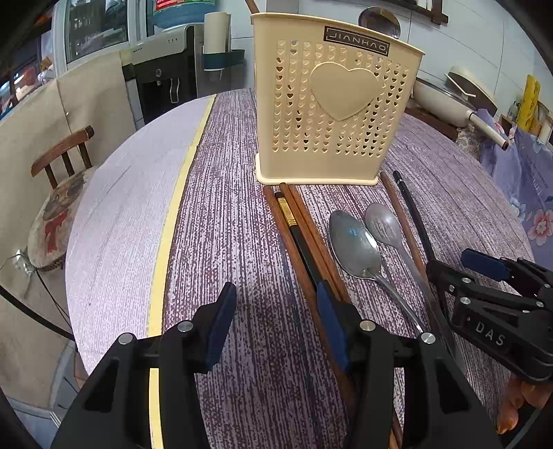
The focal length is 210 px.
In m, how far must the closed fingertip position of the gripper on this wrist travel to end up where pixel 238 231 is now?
0.056

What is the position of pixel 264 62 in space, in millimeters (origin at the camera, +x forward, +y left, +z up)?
(111, 9, 116)

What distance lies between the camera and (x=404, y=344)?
6.1cm

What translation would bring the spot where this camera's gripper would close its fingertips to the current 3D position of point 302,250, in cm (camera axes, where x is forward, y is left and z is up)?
(1.7, -1.8, 2.2)

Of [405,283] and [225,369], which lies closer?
[225,369]

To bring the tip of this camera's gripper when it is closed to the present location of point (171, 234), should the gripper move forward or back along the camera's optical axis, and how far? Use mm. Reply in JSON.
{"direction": "forward", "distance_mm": 26}

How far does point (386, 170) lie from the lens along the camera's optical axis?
0.235m

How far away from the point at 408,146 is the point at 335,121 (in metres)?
0.235

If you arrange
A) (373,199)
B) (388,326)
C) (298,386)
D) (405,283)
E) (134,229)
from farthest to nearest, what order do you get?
(373,199)
(134,229)
(405,283)
(388,326)
(298,386)

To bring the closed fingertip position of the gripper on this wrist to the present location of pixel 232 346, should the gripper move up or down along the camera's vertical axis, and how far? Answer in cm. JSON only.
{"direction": "down", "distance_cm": 3.2}

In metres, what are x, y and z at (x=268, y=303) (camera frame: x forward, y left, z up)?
(0.126, 0.005, -0.044)

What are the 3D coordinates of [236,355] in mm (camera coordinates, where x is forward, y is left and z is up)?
(104, 23, -70)

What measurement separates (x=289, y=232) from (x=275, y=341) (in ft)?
0.261

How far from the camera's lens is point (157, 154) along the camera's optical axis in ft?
0.780

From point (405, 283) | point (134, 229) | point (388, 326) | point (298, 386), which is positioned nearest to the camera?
point (298, 386)

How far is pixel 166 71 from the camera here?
51.6 cm

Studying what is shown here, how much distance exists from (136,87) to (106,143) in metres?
0.272

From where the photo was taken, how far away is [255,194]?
19.1 cm

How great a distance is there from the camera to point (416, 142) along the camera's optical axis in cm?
31.7

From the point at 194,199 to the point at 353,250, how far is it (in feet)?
0.469

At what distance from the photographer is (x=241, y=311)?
0.122 metres

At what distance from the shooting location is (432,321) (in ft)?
0.375

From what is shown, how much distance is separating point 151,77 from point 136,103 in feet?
0.543

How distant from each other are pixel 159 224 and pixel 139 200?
0.050 m

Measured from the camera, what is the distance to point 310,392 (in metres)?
0.091

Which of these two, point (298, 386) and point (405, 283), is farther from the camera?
point (405, 283)

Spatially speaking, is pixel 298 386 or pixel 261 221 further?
pixel 261 221
